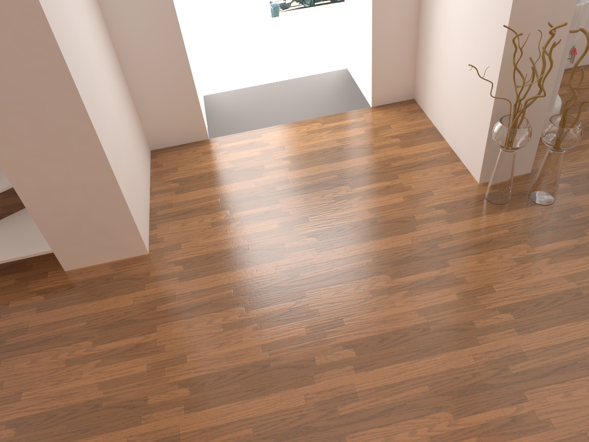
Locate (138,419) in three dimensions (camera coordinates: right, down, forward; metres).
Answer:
(-0.71, 0.90, 2.30)

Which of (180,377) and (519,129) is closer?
(180,377)

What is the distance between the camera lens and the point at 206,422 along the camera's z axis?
226 centimetres

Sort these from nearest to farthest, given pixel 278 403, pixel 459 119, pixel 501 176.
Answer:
pixel 278 403 → pixel 501 176 → pixel 459 119

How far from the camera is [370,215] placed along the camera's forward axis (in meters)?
3.12

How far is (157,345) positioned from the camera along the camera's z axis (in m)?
2.59

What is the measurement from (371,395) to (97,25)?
2.55 m

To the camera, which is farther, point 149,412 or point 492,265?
point 492,265

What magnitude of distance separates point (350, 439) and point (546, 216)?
5.78 ft

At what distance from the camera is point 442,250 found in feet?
9.38

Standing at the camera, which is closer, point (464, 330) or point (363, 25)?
point (464, 330)

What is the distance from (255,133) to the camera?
3914 millimetres

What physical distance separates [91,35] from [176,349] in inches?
69.3

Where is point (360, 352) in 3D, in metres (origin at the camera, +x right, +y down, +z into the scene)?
(0.32, 0.63, 2.44)

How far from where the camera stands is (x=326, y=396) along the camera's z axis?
2.29 m

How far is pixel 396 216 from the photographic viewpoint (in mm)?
3097

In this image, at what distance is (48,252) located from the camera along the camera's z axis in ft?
9.58

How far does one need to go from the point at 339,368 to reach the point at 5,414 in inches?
62.1

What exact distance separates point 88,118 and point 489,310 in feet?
7.12

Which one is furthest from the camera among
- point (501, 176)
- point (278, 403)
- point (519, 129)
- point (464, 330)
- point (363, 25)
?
point (363, 25)

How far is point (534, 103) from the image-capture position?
9.52 ft

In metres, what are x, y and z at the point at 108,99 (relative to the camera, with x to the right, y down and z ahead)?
(-1.05, -0.69, 2.88)

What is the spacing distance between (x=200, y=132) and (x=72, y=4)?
4.76 ft
